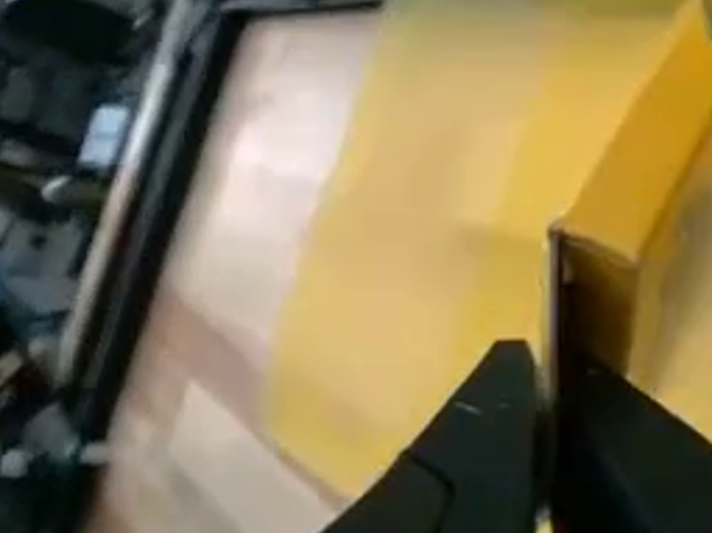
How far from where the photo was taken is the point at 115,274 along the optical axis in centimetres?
67.9

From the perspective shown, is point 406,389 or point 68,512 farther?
point 68,512

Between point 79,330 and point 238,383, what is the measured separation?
0.820 feet

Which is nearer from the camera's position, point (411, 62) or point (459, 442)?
point (459, 442)

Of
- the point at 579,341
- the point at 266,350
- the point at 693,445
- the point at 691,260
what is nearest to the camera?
the point at 693,445

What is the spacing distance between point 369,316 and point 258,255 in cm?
20.3

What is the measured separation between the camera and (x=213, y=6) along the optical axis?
644 millimetres

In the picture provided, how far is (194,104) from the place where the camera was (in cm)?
63.9

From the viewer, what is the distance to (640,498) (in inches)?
2.62

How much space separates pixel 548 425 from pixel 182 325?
1.692 ft

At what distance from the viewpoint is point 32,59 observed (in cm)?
422.4

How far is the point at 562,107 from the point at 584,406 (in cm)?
25.5

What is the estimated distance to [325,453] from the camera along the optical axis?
32.2 cm

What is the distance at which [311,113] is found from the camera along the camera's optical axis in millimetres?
511

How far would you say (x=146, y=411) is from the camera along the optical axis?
0.603 metres

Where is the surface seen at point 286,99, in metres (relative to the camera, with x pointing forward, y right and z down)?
(0.545, -0.040, -0.100)

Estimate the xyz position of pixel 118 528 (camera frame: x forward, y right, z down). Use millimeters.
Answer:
(590, -145, 163)

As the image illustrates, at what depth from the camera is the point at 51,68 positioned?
4.301 meters

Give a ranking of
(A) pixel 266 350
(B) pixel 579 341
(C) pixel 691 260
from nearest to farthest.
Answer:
1. (B) pixel 579 341
2. (C) pixel 691 260
3. (A) pixel 266 350

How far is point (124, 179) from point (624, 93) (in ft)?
1.735

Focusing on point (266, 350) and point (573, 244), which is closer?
point (573, 244)

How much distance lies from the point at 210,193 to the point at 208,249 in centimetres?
4.5

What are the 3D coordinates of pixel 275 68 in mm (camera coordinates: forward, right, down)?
(573, -49, -125)
